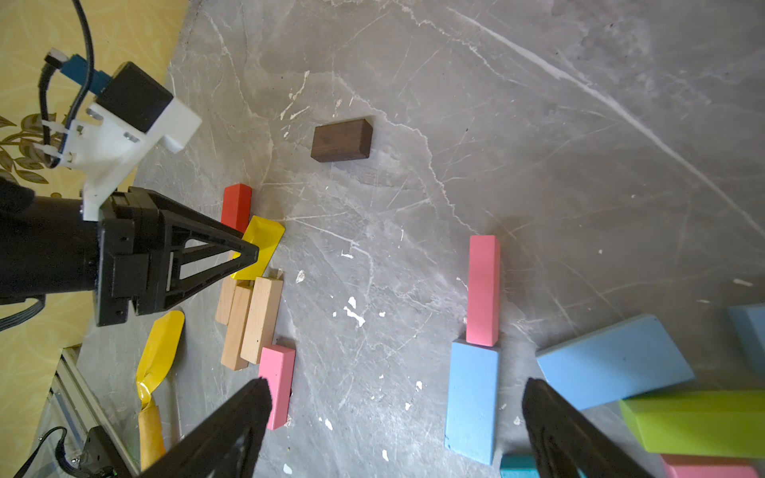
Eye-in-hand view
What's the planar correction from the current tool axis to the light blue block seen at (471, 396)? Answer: right by 1.9 inches; down by 2.6 inches
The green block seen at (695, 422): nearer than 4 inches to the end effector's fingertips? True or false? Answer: false
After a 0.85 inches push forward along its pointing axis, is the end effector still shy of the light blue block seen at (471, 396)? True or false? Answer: true
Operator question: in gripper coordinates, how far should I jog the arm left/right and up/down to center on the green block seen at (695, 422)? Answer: right by 5.0 inches; down by 1.1 inches
